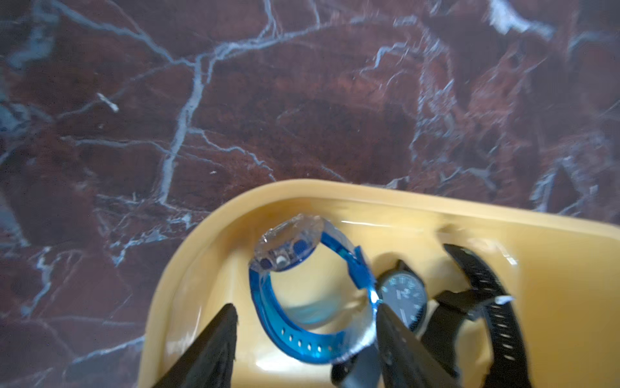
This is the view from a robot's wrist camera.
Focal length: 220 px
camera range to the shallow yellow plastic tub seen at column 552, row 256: 0.15 metres
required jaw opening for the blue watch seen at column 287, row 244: 0.06 metres
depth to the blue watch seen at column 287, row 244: 0.10 metres
